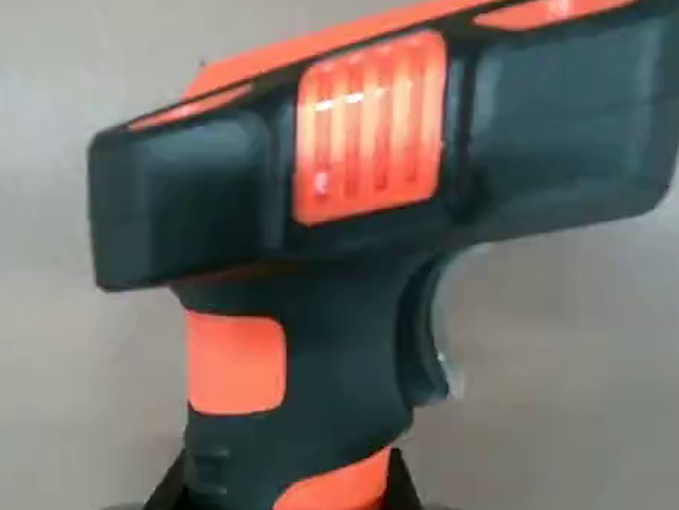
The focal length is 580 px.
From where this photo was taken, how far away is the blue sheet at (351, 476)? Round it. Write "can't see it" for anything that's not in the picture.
can't see it
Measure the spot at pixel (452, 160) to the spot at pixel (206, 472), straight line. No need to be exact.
roughly 76 millimeters
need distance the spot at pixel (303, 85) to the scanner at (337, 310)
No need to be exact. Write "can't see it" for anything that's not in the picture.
roughly 39 millimeters
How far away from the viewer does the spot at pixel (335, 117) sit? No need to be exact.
roughly 83 millimeters
